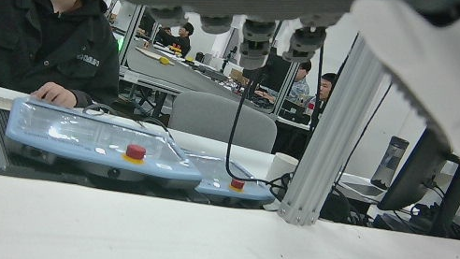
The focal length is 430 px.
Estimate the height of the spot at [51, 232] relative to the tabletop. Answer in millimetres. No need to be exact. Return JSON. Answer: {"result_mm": 0}
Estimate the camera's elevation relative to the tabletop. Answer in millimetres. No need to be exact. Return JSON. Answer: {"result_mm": 235}
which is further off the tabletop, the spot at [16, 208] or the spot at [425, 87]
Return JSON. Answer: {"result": "spot at [425, 87]"}
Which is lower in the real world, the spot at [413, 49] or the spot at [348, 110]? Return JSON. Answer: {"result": "spot at [348, 110]"}
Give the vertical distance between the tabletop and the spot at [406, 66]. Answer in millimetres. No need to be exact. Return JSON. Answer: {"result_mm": 244}
